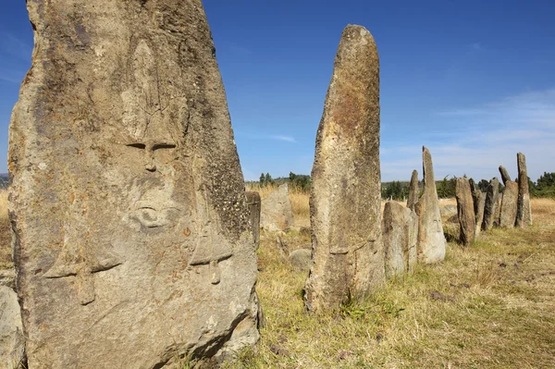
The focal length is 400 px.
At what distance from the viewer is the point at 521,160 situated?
467 inches

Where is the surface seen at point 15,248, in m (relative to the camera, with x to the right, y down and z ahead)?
(-1.54, 0.38, 2.33)

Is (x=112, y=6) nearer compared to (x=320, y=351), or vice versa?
(x=112, y=6)

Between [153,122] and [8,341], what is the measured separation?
189 centimetres

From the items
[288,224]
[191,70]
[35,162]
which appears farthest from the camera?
[288,224]

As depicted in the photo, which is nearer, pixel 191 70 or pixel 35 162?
pixel 35 162

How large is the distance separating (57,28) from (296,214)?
1122 centimetres

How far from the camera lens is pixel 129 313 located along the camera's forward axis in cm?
262

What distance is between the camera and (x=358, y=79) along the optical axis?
4059mm

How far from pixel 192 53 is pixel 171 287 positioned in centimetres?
173

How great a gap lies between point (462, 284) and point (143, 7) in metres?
4.78

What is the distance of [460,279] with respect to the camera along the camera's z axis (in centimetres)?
538

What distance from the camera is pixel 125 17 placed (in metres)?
2.72

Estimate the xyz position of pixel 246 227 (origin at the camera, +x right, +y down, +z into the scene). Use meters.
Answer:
(-0.25, 0.34, 3.20)

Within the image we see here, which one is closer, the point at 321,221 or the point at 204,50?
the point at 204,50

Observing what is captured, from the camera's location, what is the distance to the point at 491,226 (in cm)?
1041

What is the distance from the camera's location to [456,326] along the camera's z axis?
374 centimetres

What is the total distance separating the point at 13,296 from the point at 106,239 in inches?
43.5

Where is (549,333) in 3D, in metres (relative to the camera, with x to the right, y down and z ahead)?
(2.49, 1.36, 3.62)

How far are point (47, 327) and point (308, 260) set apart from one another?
13.3 feet

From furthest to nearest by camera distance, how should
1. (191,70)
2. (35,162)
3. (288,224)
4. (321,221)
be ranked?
(288,224), (321,221), (191,70), (35,162)

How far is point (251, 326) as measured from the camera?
3182 mm

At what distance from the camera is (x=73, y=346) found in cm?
244
